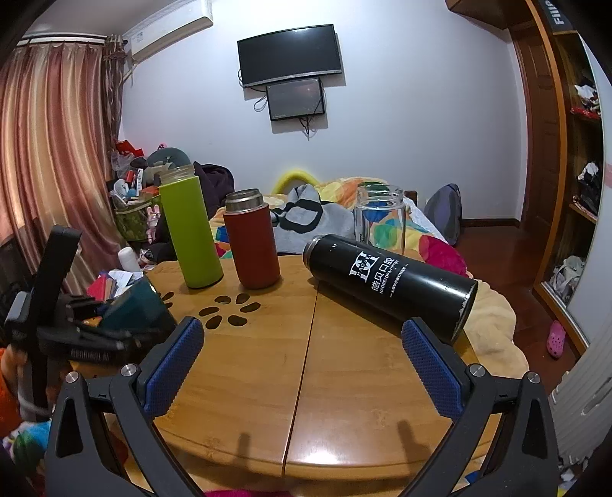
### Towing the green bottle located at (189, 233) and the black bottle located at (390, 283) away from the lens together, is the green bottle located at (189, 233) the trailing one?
no

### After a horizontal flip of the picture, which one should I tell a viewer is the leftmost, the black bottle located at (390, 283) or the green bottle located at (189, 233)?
the black bottle

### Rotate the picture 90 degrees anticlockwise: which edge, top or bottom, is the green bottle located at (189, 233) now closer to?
bottom

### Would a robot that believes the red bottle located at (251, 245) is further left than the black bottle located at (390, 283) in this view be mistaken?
no

